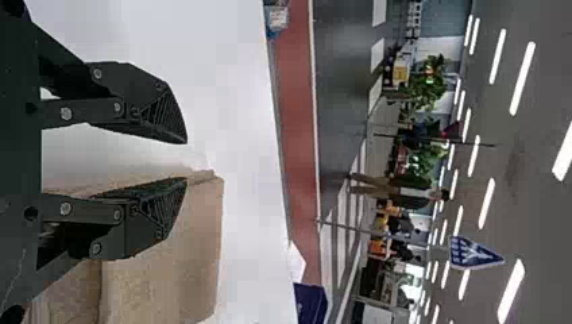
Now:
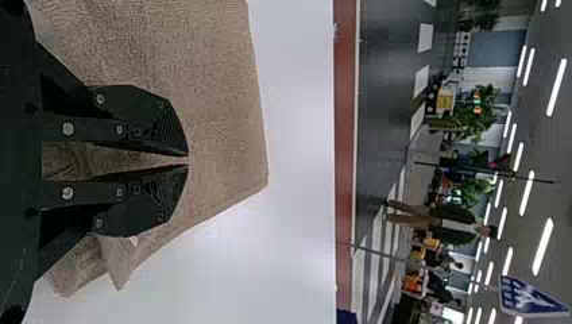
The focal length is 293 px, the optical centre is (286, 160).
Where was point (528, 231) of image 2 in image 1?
[475, 191]
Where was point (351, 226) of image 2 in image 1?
[316, 203]
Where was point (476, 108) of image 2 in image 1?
[429, 79]
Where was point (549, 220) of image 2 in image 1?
[492, 180]
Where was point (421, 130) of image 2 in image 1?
[380, 102]
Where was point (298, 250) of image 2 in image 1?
[251, 267]
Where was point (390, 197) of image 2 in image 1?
[353, 171]
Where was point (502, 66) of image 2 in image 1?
[452, 36]
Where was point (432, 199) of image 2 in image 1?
[392, 167]
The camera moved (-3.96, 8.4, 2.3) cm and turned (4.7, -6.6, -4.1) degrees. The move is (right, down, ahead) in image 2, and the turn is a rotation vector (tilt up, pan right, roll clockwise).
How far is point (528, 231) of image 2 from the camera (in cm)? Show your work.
Same point in image 1: (475, 191)
Lens distortion: small
Corrected for the turn = (475, 191) rotated by (-4.7, 6.6, 4.1) degrees = (526, 236)
Disparity in y = 236 - 231 = 5 px, too small to triangulate
Estimated depth: about 660.4 cm
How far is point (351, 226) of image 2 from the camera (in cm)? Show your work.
Same point in image 1: (316, 203)
Lens distortion: small
Corrected for the turn = (316, 203) rotated by (-4.7, 6.6, 4.1) degrees = (347, 232)
Disparity in y = 232 - 226 = 6 px, too small to triangulate
Estimated depth: about 361.7 cm
